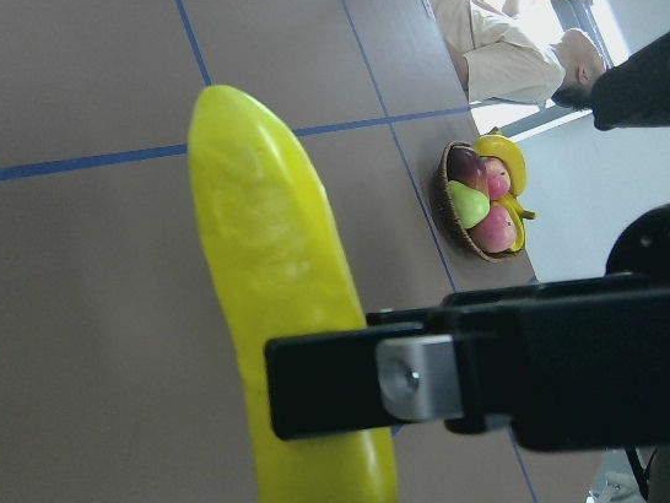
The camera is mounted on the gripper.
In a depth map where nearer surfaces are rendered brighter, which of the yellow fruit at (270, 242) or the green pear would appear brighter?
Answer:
the yellow fruit
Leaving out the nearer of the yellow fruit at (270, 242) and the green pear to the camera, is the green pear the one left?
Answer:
yes
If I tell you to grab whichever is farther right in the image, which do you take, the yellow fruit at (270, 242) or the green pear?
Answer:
the green pear
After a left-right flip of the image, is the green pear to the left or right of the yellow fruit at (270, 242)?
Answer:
left
